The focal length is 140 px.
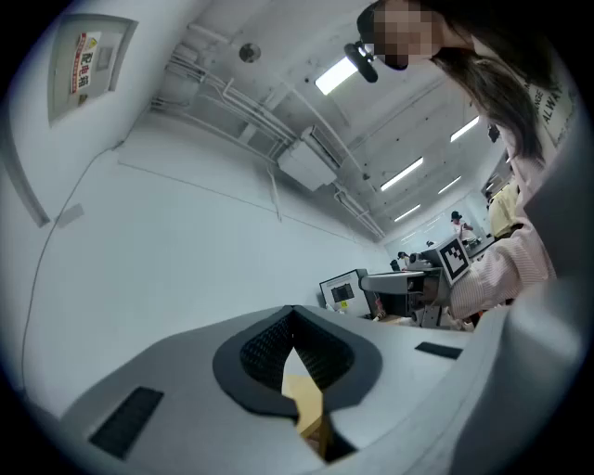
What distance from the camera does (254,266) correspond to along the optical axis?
3.519ft

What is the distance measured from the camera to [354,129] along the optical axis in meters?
2.21

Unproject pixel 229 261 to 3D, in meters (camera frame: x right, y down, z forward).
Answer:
(-0.482, 0.176, 0.940)

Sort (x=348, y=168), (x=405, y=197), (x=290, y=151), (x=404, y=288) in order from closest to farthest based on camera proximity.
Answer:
1. (x=404, y=288)
2. (x=290, y=151)
3. (x=348, y=168)
4. (x=405, y=197)

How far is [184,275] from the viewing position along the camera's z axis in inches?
26.35

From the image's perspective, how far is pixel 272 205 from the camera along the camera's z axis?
5.455 feet

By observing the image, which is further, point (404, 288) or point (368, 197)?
point (368, 197)

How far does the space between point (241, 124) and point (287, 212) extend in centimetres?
138.8

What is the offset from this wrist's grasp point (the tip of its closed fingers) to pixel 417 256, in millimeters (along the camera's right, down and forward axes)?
(223, -15, 110)

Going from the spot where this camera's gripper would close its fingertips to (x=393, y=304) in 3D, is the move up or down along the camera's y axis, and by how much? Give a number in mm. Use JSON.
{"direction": "down", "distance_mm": 80}

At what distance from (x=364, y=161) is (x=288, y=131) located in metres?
2.40

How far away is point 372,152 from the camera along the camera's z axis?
2935 mm

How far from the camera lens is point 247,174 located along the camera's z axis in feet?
5.23

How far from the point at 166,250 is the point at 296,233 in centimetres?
134.8

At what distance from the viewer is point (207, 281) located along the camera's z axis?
0.75 metres

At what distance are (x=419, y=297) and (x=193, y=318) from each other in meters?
0.94

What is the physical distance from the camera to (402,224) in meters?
6.01

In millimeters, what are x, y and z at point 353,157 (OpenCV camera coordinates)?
(983, -1395, 2163)

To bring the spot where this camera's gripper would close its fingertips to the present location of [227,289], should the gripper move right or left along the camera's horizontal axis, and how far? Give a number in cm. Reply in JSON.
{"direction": "left", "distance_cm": 45.7}

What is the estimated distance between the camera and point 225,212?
1117 mm

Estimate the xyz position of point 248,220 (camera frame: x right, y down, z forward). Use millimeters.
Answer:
(-455, -154, 1265)

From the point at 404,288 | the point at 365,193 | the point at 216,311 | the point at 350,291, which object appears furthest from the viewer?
the point at 365,193

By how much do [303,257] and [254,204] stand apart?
2.621 ft

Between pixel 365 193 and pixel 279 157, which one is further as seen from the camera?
pixel 365 193

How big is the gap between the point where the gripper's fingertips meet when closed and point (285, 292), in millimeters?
1139

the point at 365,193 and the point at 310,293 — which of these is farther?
the point at 365,193

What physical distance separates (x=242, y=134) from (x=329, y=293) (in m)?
2.23
